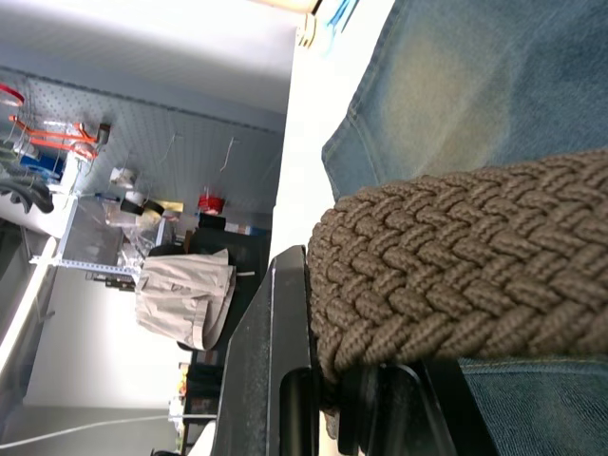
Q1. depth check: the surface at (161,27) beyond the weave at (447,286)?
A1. Yes.

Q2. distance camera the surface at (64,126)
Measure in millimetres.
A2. About 1006mm from the camera.

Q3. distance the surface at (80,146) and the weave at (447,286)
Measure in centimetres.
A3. Close to 123.0cm.

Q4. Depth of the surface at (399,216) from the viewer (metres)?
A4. Estimated at 0.065m.

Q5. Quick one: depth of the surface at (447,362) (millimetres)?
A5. Depth: 60mm.

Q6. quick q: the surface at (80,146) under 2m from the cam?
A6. Yes.

